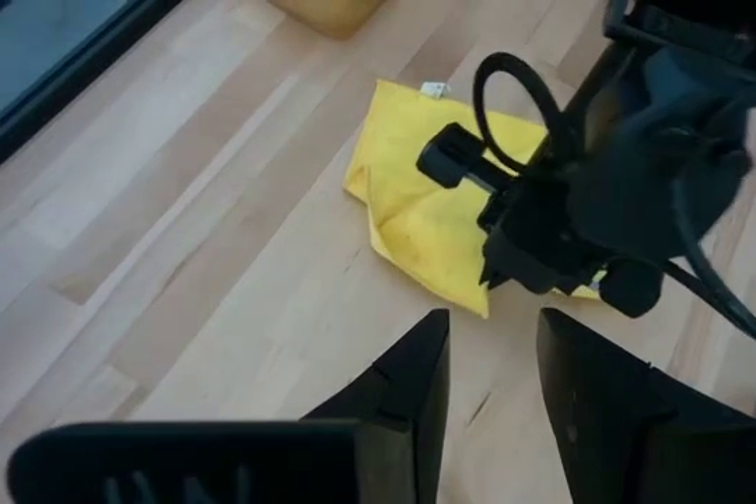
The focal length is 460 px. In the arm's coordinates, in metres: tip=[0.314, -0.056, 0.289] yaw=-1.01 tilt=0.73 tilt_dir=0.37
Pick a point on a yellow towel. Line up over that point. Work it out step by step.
Yellow towel: pixel (423, 214)
Going straight down, the gripper lands at: (402, 402)
Error right in the picture ≈ 0.012 m
Error up in the picture ≈ 0.170 m
Picture right, in the arm's axes = (cos(yaw), sin(yaw)) = (cos(-1.01), sin(-1.01)) = (0.532, -0.847)
Picture up, in the arm's axes = (-sin(yaw), cos(yaw)) = (0.847, 0.532)
Move = error right × picture right + error up × picture up = 0.012 × (0.532, -0.847) + 0.170 × (0.847, 0.532) = (0.150, 0.080) m
New position = tip + move = (0.314, -0.056) + (0.150, 0.080) = (0.464, 0.024) m
Distance to move = √(0.150² + 0.080²) = 0.170 m
Lined up before the move (within 0.02 m)? 0.170 ≥ 0.02, so no
